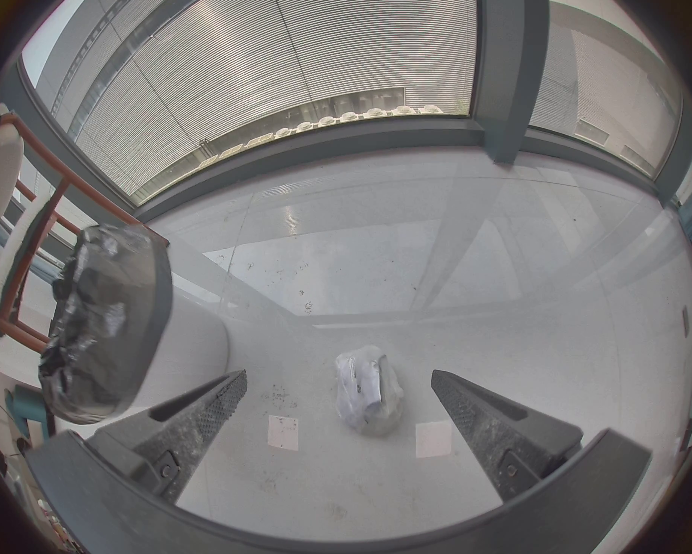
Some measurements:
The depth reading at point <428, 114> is 424 mm.
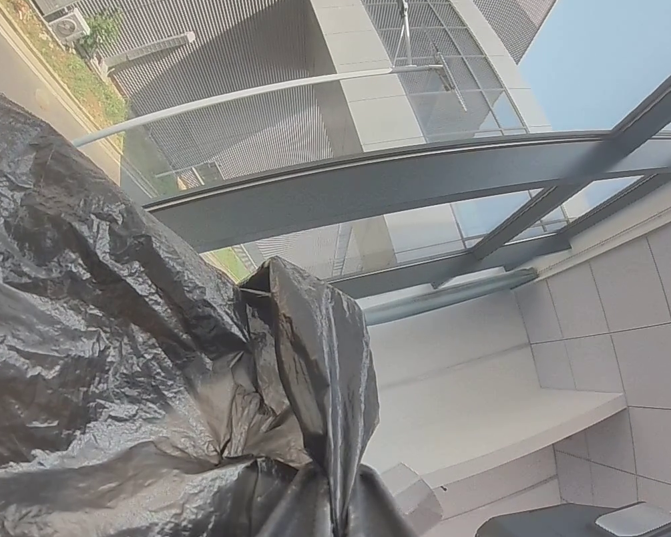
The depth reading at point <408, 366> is 3331 mm.
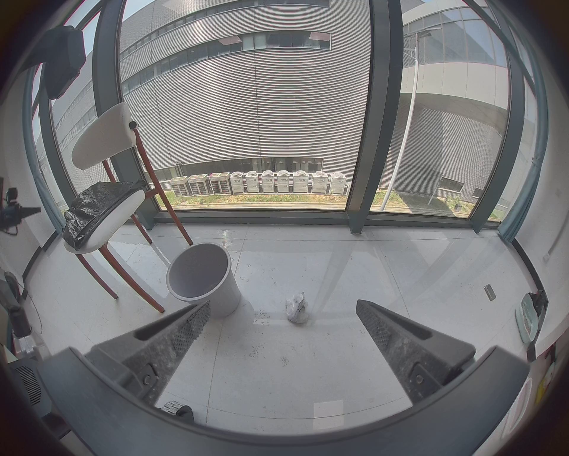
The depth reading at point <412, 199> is 883 mm.
